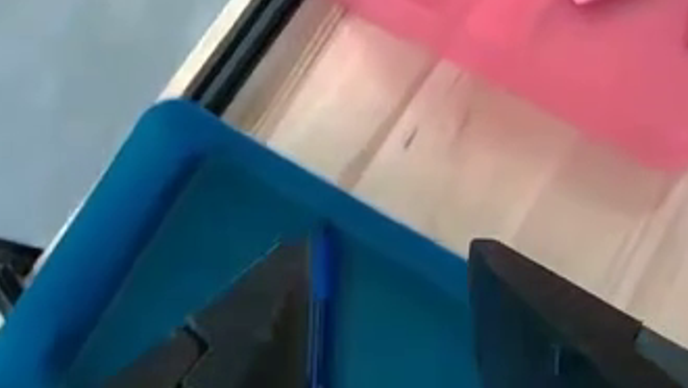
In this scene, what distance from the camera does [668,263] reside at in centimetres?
34.0

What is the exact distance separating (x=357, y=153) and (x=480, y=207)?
2.99 inches

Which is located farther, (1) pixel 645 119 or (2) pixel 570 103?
(2) pixel 570 103

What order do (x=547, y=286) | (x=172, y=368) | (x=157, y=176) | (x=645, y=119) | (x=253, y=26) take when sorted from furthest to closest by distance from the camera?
1. (x=253, y=26)
2. (x=157, y=176)
3. (x=645, y=119)
4. (x=547, y=286)
5. (x=172, y=368)

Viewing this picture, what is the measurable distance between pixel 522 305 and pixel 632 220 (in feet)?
0.962

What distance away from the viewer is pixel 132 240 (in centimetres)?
39.0

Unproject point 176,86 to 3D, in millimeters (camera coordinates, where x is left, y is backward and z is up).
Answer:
(106, -421, 68)

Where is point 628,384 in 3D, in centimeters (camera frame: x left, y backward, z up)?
(-2.6, -6.3, -1.8)

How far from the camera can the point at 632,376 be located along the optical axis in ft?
0.213

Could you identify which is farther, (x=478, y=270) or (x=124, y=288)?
(x=124, y=288)

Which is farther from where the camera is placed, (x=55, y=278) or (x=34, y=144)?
(x=34, y=144)

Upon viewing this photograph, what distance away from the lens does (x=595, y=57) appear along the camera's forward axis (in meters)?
0.373

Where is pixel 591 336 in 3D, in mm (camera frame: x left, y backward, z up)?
(-27, -74, -15)

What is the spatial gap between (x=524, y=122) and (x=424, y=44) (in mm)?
73

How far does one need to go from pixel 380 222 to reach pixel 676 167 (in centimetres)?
15.7

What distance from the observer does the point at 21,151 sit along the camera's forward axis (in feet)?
4.862

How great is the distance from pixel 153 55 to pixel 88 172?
0.949 ft

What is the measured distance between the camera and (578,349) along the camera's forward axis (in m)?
0.071

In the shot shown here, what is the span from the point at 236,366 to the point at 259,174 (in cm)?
32.8

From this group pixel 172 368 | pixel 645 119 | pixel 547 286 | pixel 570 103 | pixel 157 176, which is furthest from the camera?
pixel 157 176

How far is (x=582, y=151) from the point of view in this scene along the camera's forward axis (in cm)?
36.3

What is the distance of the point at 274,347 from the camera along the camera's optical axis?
0.074 metres

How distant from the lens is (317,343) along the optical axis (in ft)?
1.183
